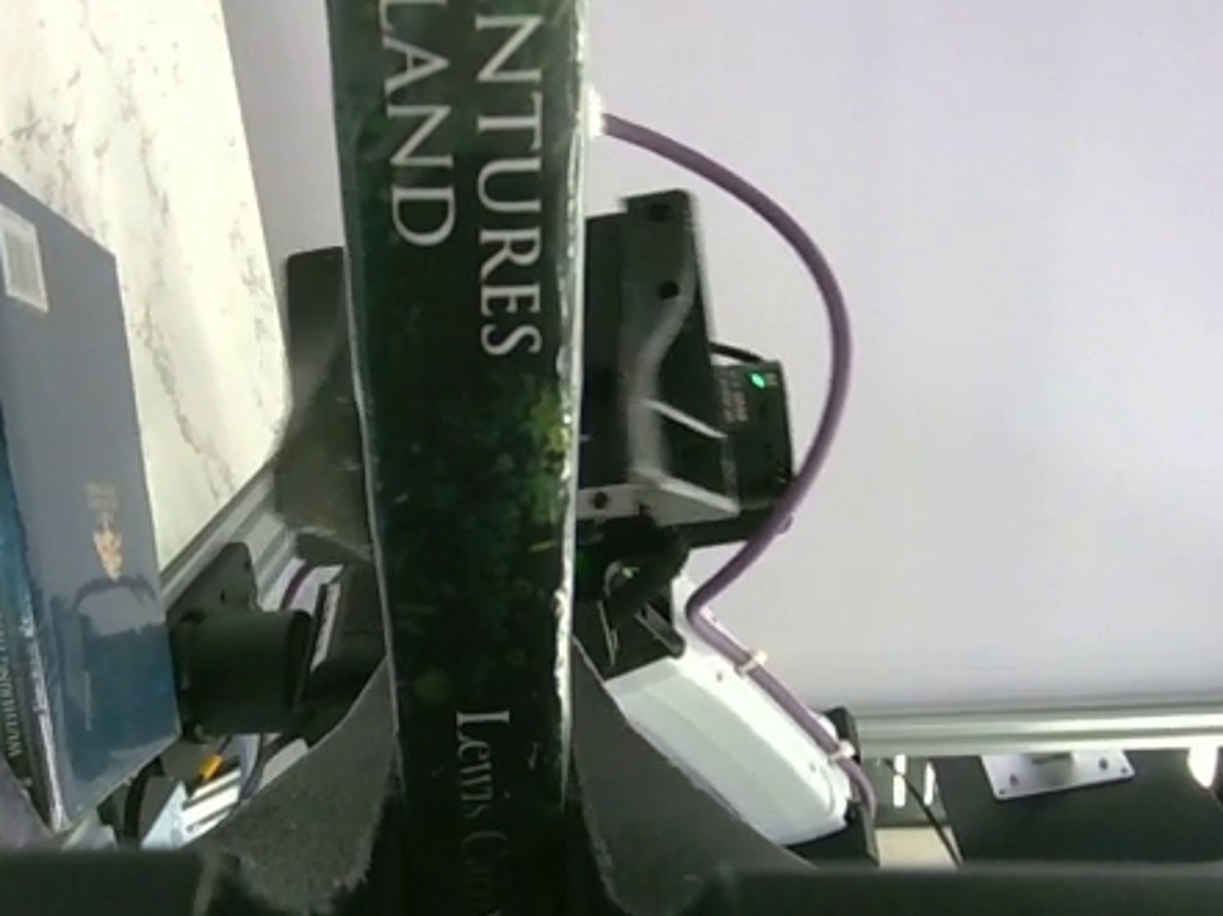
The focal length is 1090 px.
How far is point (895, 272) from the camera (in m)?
0.731
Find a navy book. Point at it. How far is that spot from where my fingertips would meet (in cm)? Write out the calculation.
Where the fingertips would meet: pixel (487, 652), depth ≈ 14.9 cm
Navy book: pixel (51, 513), depth ≈ 36.8 cm
Ahead = object depth - fingertip depth = 36.8 - 14.9 = 21.9 cm
Right of the fingertips ≈ -15.1 cm
Down from the fingertips ≈ -2.0 cm
Distance = sqrt(ahead^2 + right^2 + down^2) = sqrt(21.9^2 + (-15.1)^2 + (-2.0)^2) = 26.7 cm
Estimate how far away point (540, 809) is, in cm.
8.2
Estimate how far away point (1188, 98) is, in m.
0.668
